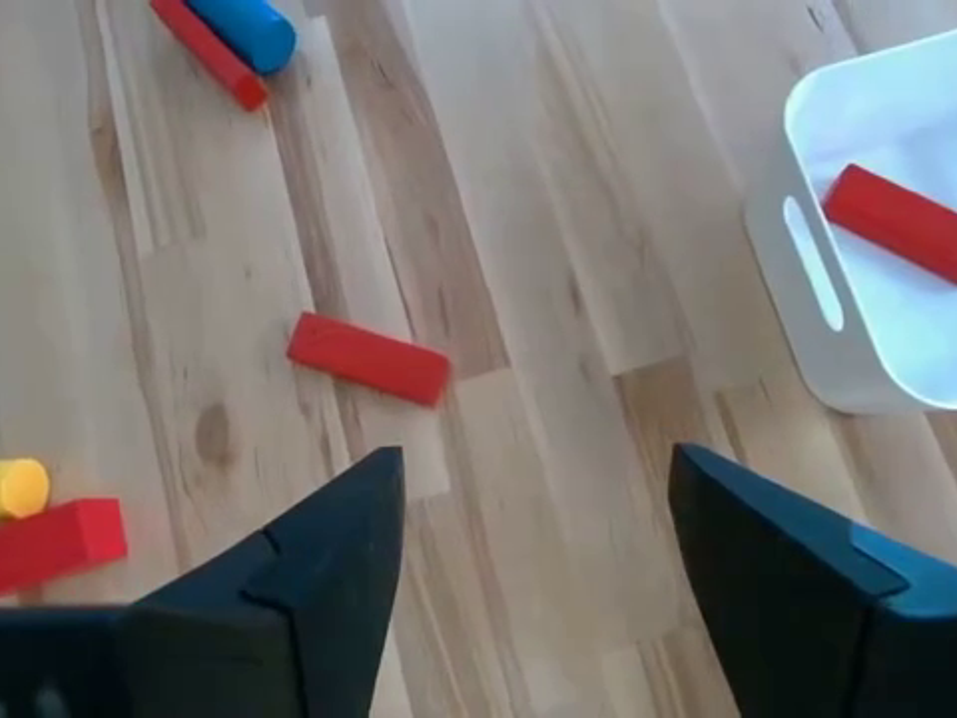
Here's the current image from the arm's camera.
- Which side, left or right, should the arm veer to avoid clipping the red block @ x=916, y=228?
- left
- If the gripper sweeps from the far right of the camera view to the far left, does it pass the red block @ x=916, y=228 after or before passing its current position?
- before
